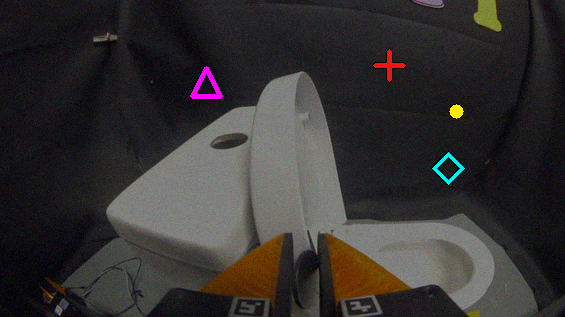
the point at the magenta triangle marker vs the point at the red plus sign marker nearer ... the point at the red plus sign marker
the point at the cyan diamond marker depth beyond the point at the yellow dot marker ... 18.6 cm
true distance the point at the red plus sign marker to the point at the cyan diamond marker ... 65.9 cm
